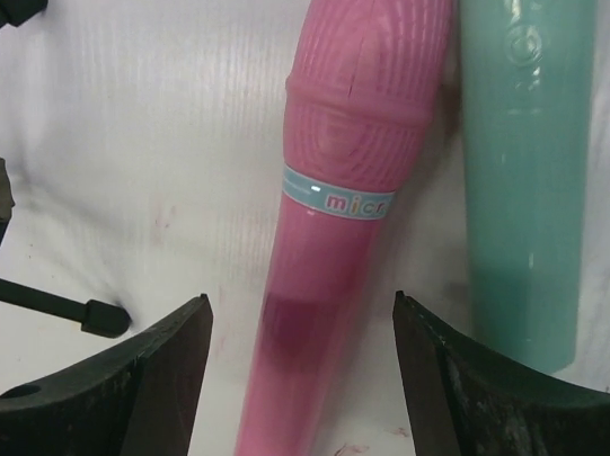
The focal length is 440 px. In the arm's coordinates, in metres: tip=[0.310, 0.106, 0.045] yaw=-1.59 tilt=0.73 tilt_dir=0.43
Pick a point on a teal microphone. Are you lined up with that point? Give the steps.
Teal microphone: at (528, 26)
Going straight down, the gripper lands at: (301, 307)
Gap right in the picture ≈ 0.062 m
Gap up in the picture ≈ 0.080 m
Picture right, in the arm's axes = (cos(yaw), sin(yaw)) = (cos(-1.59), sin(-1.59)) = (-0.019, -1.000)
Picture up, in the arm's axes = (-sin(yaw), cos(yaw)) = (1.000, -0.019)
Move = gap right · picture right + gap up · picture up = 0.062 · (-0.019, -1.000) + 0.080 · (1.000, -0.019) = (0.079, -0.064) m
Target = tip + move = (0.310, 0.106) + (0.079, -0.064) = (0.389, 0.042) m
Length of the move = √(0.079² + (-0.064)²) = 0.102 m
Lined up (within 0.02 m)? 0.102 ≥ 0.02, so no
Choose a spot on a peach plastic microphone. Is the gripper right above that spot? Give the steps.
Peach plastic microphone: at (363, 82)
Going straight down, the gripper lands at: (301, 307)
Gap right in the picture ≈ 0.024 m
Gap up in the picture ≈ 0.068 m
Picture right, in the arm's axes = (cos(yaw), sin(yaw)) = (cos(-1.59), sin(-1.59)) = (-0.019, -1.000)
Picture up, in the arm's axes = (-sin(yaw), cos(yaw)) = (1.000, -0.019)
Move = gap right · picture right + gap up · picture up = 0.024 · (-0.019, -1.000) + 0.068 · (1.000, -0.019) = (0.068, -0.025) m
Target = tip + move = (0.310, 0.106) + (0.068, -0.025) = (0.378, 0.081) m
Length of the move = √(0.068² + (-0.025)²) = 0.072 m
Lined up (within 0.02 m)? 0.072 ≥ 0.02, so no
